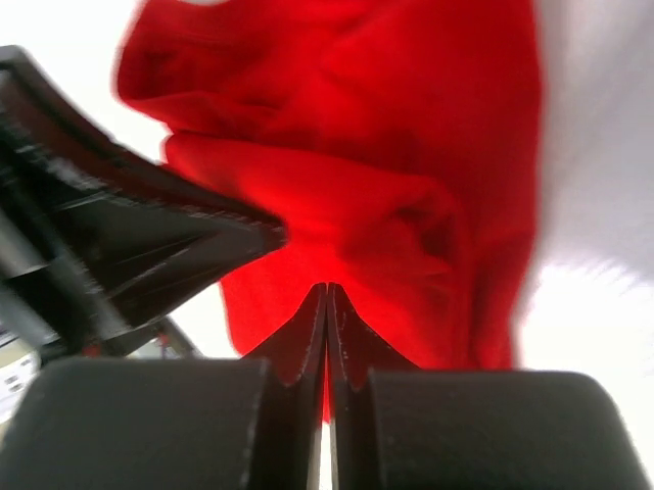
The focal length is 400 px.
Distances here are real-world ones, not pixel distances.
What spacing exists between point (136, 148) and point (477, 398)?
361 millimetres

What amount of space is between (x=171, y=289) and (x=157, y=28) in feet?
0.46

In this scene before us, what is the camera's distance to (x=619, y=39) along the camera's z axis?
0.09 m

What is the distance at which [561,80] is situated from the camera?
0.10 m

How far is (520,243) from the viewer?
126mm

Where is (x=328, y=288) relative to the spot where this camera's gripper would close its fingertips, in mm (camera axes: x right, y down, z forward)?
(1, -4, -12)

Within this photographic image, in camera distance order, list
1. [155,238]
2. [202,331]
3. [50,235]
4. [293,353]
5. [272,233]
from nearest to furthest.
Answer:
[293,353], [50,235], [155,238], [272,233], [202,331]

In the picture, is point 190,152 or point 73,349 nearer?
point 73,349

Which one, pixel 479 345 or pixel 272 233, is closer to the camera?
pixel 479 345

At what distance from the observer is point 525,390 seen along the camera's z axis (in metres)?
0.03

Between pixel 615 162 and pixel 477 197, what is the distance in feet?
0.12

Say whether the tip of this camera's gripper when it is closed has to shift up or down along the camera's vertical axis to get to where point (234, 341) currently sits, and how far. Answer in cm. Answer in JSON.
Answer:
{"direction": "down", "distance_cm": 5.2}

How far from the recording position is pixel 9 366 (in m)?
0.42

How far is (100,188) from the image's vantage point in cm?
13.3

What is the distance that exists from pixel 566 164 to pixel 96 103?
1.236ft

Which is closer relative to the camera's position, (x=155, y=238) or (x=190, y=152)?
(x=155, y=238)

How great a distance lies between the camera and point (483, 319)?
0.14 metres

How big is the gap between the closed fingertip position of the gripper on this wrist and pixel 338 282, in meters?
0.04

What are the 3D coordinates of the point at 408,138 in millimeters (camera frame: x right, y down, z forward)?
(27, -38, 136)

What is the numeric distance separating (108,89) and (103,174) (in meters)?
0.23

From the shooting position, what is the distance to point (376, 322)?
175 millimetres

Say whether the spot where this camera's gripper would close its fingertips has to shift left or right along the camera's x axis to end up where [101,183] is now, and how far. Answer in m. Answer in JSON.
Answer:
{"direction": "left", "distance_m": 0.074}

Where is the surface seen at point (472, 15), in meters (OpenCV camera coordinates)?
(0.038, -0.061, 0.103)

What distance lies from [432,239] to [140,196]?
0.11m

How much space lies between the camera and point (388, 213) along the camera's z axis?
144 millimetres

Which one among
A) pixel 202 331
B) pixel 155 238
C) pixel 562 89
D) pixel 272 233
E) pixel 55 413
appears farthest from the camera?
pixel 202 331

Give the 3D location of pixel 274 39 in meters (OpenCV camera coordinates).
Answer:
(-0.022, -0.087, 0.163)
